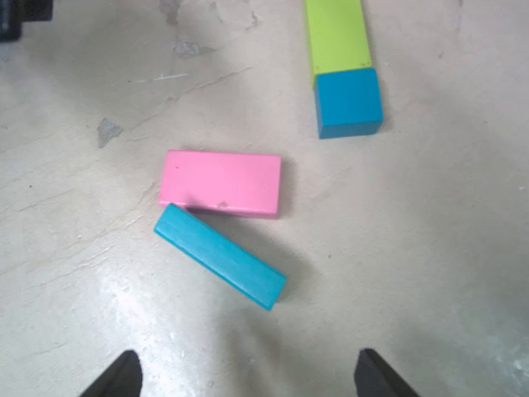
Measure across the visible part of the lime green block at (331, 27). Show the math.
Physical span: about 3.1 cm
Opposite edges: (308, 31), (364, 23)
Span in the image = sqrt((364 - 308)^2 + (31 - 23)^2) = 57 px
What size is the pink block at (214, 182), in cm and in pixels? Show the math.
Physical span: about 5.9 cm
Opposite edges: (162, 178), (278, 187)
Span in the image = sqrt((278 - 162)^2 + (187 - 178)^2) = 116 px
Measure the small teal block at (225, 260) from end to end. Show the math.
Physical span: about 6.3 cm
Opposite edges: (160, 217), (278, 295)
Span in the image = sqrt((278 - 160)^2 + (295 - 217)^2) = 141 px
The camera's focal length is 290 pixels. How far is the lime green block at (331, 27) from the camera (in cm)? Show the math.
Depth = focal length * physical span / span in the image = 290 * 3.1 / 57 = 15.8 cm
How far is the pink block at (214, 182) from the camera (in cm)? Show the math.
Depth = focal length * physical span / span in the image = 290 * 5.9 / 116 = 14.8 cm
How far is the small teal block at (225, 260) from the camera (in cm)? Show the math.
Depth = focal length * physical span / span in the image = 290 * 6.3 / 141 = 13.0 cm
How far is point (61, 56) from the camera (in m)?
0.194
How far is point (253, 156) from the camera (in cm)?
14.5
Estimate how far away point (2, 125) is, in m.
0.186
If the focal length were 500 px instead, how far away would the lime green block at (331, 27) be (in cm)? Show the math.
Depth = focal length * physical span / span in the image = 500 * 3.1 / 57 = 27.2 cm
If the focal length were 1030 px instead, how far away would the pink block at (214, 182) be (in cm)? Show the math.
Depth = focal length * physical span / span in the image = 1030 * 5.9 / 116 = 52.4 cm
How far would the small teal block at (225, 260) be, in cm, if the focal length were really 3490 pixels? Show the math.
Depth = focal length * physical span / span in the image = 3490 * 6.3 / 141 = 155.9 cm
